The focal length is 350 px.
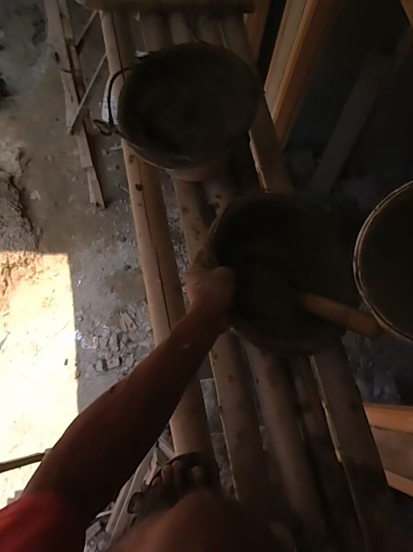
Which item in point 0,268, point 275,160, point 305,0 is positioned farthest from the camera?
point 0,268

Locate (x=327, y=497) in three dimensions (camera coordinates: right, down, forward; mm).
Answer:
(200, 366, 580)

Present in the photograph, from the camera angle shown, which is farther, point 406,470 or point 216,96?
point 406,470

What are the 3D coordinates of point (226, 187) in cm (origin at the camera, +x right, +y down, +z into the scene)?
(4.3, -18.4, 73.1)

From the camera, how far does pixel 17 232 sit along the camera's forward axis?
103.14 inches

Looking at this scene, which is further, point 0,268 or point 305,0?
point 0,268

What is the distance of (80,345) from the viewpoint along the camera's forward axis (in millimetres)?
2536

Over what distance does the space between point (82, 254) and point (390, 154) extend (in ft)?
7.579

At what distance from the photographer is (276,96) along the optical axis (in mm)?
1522

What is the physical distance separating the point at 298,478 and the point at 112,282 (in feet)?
7.550

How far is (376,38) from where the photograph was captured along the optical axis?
218.9 cm

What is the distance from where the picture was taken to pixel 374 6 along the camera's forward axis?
207.2cm

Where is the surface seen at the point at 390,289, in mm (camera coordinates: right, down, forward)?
(366, 26, 699)

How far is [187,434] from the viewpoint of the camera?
59.3 cm

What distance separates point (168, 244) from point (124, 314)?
79.60 inches

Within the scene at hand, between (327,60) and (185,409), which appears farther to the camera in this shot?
(327,60)

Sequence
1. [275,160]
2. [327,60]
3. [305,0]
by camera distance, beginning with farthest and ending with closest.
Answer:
1. [327,60]
2. [305,0]
3. [275,160]

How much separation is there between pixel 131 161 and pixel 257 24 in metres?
1.458

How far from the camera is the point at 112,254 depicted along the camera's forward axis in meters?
2.793

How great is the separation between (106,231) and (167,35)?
209.5 centimetres

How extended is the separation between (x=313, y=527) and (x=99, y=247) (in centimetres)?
254.7

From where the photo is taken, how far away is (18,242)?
103.00 inches

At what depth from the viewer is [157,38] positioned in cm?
88.3
